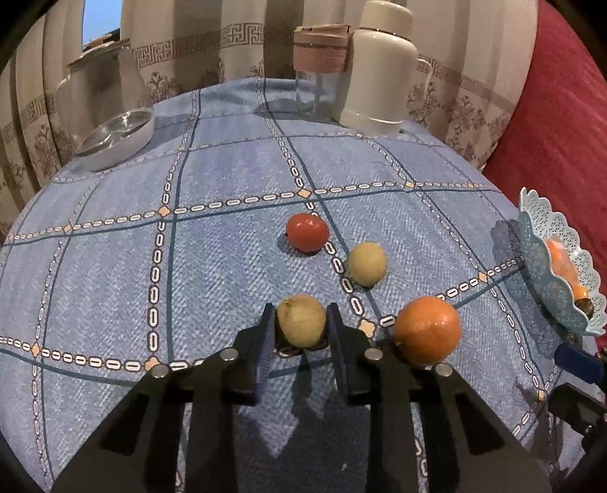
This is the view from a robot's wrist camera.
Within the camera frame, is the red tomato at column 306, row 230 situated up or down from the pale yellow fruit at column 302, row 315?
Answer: Up
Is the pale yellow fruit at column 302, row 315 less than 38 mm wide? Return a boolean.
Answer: True
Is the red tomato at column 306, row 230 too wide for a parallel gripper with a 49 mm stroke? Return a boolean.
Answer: False
